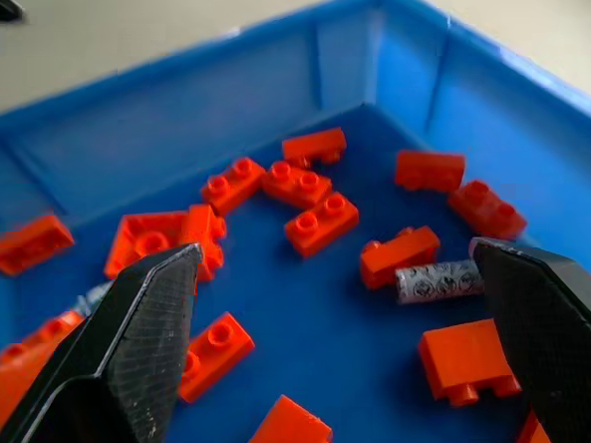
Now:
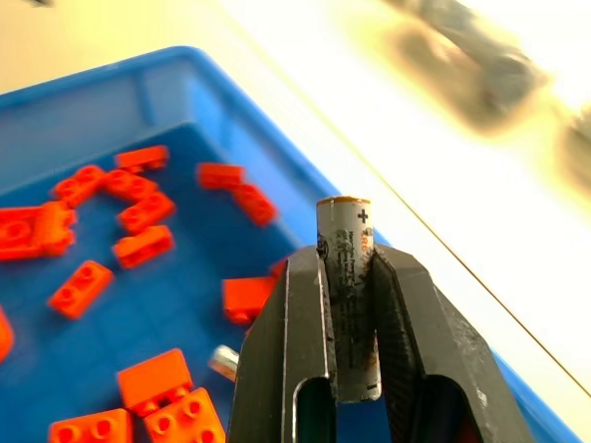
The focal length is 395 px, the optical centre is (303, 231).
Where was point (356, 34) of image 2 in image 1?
out of view
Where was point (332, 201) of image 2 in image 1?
moved
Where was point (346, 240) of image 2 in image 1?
moved
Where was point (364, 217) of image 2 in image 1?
moved
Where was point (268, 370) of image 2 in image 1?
on the gripper
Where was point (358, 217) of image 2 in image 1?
moved
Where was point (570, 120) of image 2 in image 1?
out of view
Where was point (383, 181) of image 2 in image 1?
out of view
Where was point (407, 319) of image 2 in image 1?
on the gripper
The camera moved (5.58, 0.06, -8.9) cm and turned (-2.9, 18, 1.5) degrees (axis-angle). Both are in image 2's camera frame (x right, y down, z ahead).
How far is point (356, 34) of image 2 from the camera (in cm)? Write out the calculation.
Match in image 1: out of view, so can't triangulate
Depth by eye ≈ 42.4 cm
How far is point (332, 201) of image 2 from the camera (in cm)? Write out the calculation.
Match in image 1: it moved, so can't triangulate
Depth by eye ≈ 9.4 cm
